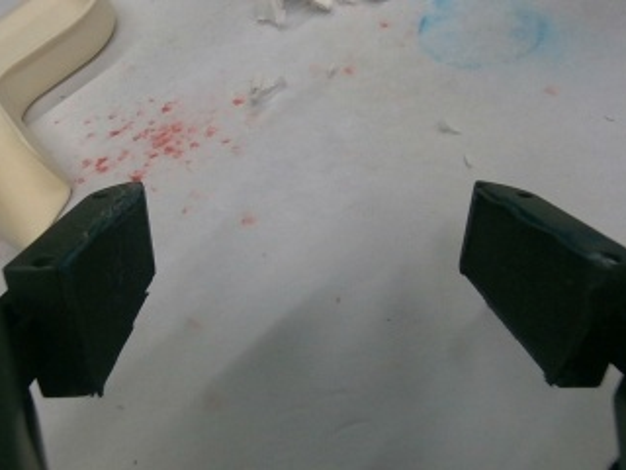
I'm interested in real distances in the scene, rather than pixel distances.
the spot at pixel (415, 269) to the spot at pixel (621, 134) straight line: 8 cm.
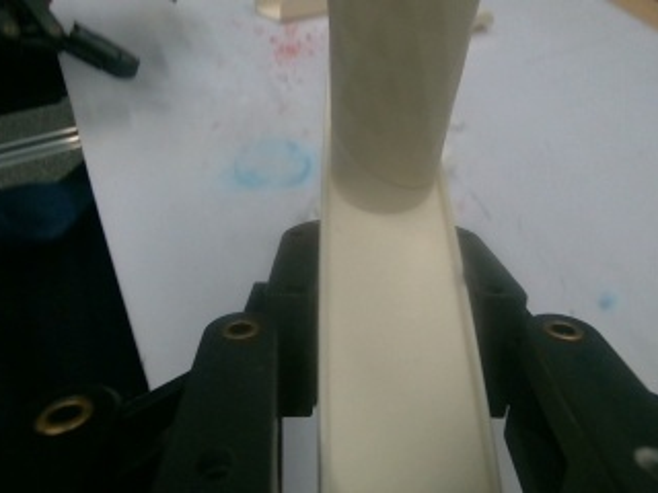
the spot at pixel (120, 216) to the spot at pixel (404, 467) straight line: 24 cm.
